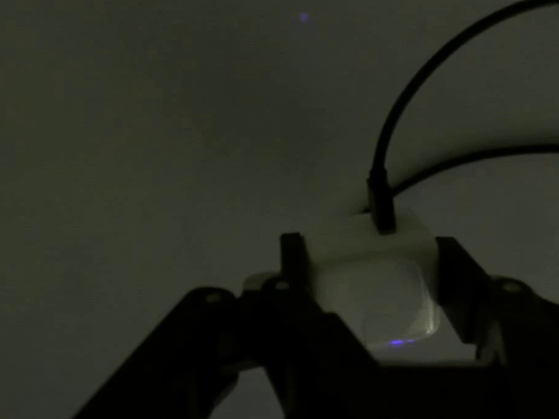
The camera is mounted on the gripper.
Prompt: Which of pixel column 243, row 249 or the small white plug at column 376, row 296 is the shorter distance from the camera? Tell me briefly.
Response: The nearer one is the small white plug at column 376, row 296.

